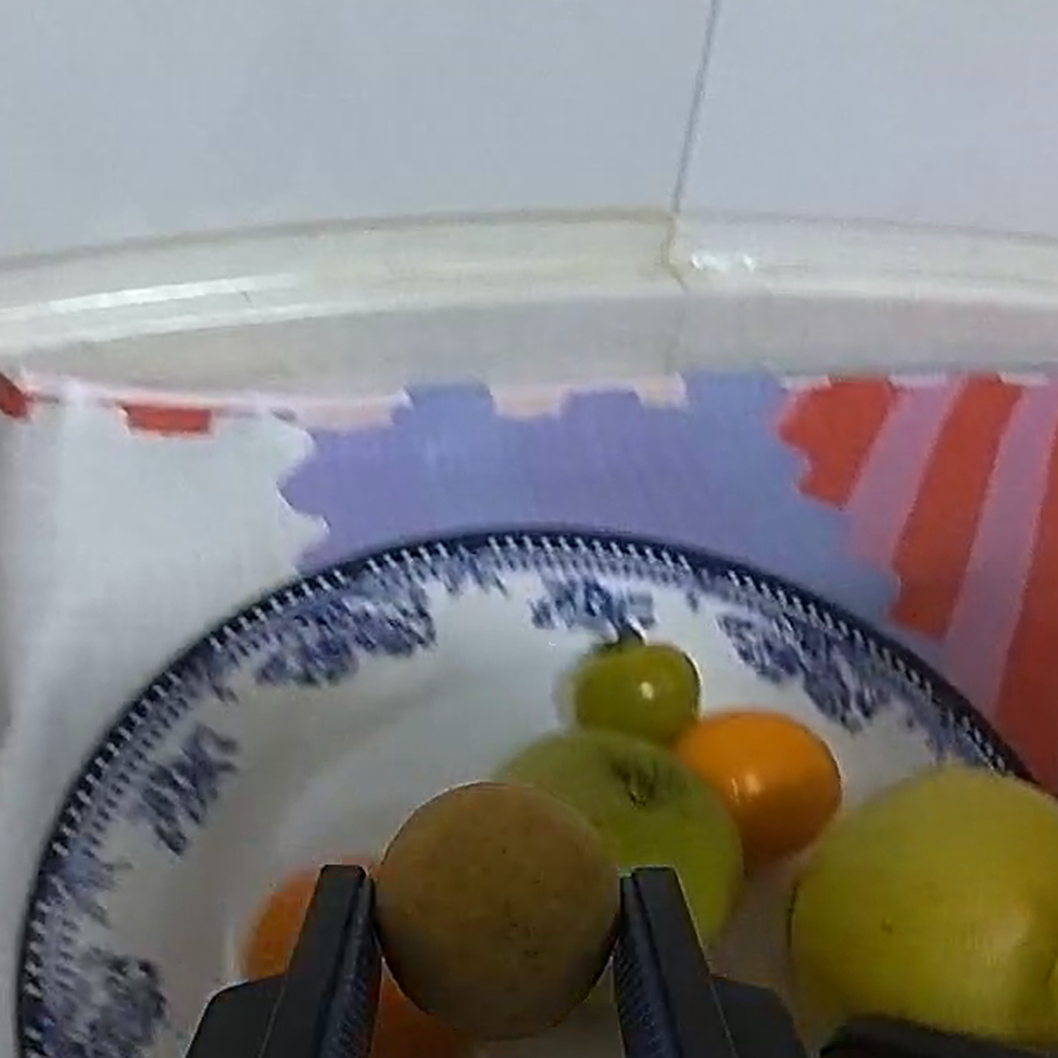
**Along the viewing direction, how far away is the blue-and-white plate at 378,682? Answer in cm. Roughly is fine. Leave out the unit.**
24

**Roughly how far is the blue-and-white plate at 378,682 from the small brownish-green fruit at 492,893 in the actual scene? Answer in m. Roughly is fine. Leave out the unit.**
0.14

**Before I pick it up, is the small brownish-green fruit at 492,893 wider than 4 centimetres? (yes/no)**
no

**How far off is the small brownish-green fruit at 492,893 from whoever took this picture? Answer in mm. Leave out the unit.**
103

